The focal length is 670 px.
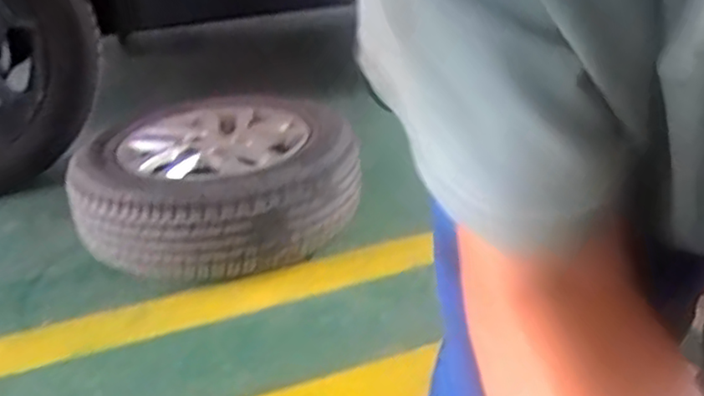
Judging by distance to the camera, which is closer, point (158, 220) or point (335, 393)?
point (335, 393)

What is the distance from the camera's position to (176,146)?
1.39 metres

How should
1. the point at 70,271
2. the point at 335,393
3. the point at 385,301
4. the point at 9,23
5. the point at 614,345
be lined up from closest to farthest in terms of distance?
the point at 614,345, the point at 335,393, the point at 385,301, the point at 70,271, the point at 9,23

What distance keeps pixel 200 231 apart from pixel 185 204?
0.176 feet

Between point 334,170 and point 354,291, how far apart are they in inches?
10.70

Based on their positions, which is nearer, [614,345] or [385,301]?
[614,345]

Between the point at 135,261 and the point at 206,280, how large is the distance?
13.3 centimetres

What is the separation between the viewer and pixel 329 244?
131.9 cm

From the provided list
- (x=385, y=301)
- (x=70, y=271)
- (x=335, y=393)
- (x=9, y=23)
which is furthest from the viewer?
(x=9, y=23)

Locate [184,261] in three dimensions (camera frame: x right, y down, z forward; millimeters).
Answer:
(-298, 114, 1187)

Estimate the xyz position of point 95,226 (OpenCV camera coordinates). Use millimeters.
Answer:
(-469, 53, 1224)

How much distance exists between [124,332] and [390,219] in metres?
0.56

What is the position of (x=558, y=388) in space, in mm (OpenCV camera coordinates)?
(84, 78, 273)

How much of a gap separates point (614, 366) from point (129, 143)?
48.32 inches

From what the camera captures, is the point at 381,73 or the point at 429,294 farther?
the point at 429,294

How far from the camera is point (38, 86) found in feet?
5.38

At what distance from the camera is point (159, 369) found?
3.422 feet

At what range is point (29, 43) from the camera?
5.275 feet

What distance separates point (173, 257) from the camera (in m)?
1.19

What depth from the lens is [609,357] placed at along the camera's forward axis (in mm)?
284

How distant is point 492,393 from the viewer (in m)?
0.30

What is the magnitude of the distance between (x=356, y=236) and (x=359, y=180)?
0.12m

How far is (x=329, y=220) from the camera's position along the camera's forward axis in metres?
1.31
